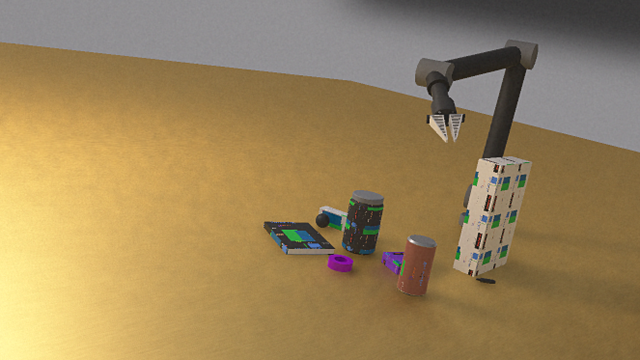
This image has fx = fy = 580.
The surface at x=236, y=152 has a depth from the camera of 2.35 meters.
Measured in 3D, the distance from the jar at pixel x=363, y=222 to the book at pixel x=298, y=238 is 0.17 meters.
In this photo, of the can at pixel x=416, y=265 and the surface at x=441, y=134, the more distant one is the surface at x=441, y=134.
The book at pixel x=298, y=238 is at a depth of 1.45 meters.
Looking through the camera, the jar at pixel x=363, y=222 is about 1.44 meters away.
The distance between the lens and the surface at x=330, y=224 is 1.64 meters.
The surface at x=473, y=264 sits 1.44 meters from the camera.
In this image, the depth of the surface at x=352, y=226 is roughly 1.45 meters.
